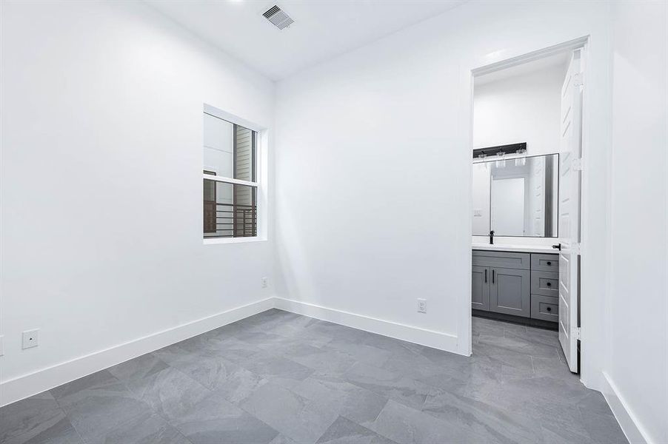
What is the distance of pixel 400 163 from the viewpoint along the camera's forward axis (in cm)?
276

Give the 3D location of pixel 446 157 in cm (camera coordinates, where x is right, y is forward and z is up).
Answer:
(99, 249, 57)

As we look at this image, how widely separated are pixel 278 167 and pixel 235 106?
866mm

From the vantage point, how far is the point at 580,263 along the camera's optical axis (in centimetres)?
200

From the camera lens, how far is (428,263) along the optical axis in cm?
260

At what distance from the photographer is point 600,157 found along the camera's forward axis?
191cm

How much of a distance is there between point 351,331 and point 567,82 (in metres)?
2.93

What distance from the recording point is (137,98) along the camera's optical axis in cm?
241

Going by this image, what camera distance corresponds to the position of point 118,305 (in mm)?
2293

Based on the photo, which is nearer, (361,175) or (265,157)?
(361,175)

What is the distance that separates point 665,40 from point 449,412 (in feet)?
6.89

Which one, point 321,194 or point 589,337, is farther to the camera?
point 321,194

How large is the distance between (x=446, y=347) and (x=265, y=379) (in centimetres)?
153

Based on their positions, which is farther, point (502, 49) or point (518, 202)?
point (518, 202)

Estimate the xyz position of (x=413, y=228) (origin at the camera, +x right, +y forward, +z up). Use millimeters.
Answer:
(748, 2678, -59)

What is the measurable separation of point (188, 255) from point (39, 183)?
3.90 feet

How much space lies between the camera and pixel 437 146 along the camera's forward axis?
2539 millimetres

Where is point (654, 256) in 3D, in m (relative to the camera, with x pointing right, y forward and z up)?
(1.47, 1.30, -0.16)

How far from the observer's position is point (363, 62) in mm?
3010

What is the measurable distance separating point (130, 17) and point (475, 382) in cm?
387

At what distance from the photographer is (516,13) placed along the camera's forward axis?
86.6 inches

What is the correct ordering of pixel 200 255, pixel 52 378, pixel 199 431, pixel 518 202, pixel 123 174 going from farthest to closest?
pixel 518 202, pixel 200 255, pixel 123 174, pixel 52 378, pixel 199 431

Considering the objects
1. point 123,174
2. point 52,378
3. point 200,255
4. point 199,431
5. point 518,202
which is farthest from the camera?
point 518,202
